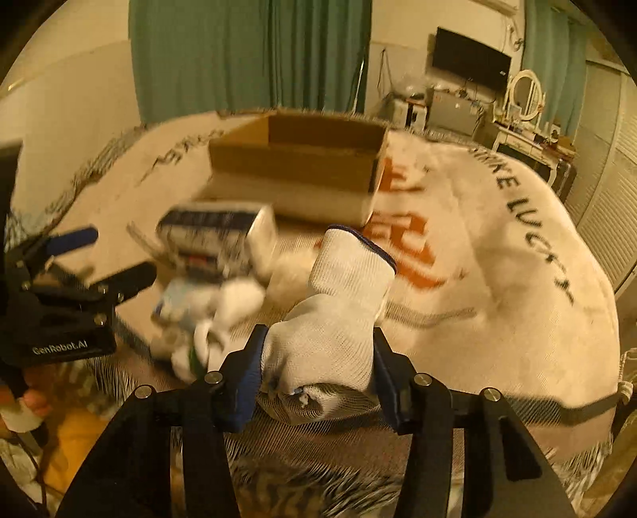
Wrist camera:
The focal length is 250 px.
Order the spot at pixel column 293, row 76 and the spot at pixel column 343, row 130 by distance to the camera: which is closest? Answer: spot at pixel column 343, row 130
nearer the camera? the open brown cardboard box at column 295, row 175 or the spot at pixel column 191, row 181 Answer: open brown cardboard box at column 295, row 175
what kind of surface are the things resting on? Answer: they're on a cream-coloured woven cloth with lettering and a fringed edge.
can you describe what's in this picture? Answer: a black gripper is holding a white knitted item with a dark blue edge, with an open cardboard box and a few other things behind it on a cream cloth in a room.
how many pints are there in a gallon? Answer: there are 8 pints in a gallon.
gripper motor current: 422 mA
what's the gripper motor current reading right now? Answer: 422 mA
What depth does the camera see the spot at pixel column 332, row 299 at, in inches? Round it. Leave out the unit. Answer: 4
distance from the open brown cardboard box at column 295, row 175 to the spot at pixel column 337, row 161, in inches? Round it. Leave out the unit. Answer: 2
